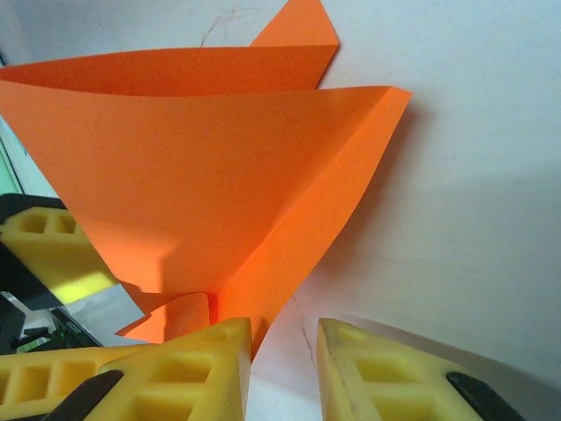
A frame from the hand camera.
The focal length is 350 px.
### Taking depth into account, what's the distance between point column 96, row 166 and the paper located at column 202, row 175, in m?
0.024 meters.

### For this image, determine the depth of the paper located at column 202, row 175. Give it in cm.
8.6 centimeters.

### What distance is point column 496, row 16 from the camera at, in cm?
6.0 centimeters.

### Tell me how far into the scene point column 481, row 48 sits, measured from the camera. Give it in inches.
2.5 inches.

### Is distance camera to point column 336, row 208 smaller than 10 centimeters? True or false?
True.

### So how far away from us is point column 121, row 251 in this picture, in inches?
4.3 inches.

